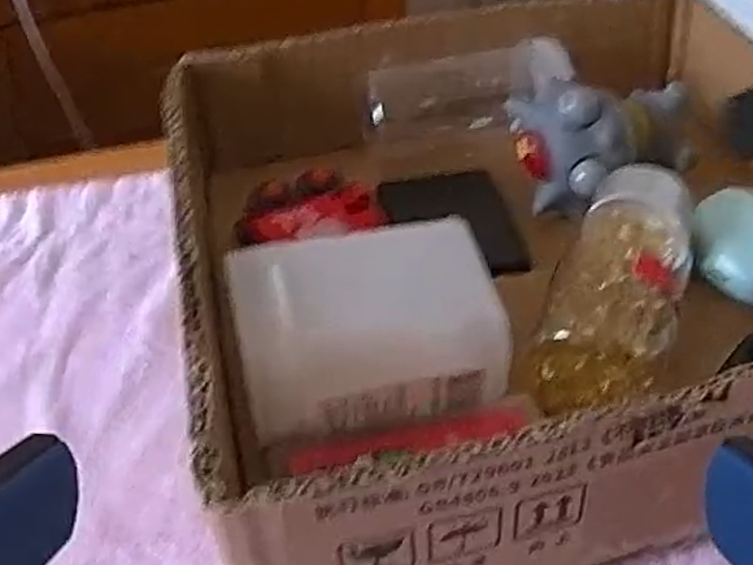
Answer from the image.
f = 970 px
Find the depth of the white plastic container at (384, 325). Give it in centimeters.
It's 29.8 cm away.
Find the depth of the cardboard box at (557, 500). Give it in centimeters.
It's 25.2 cm away.
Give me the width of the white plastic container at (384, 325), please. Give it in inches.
Probably around 3.3 in.
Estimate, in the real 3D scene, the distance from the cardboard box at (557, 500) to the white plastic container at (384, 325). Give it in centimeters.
Roughly 7.9 cm.
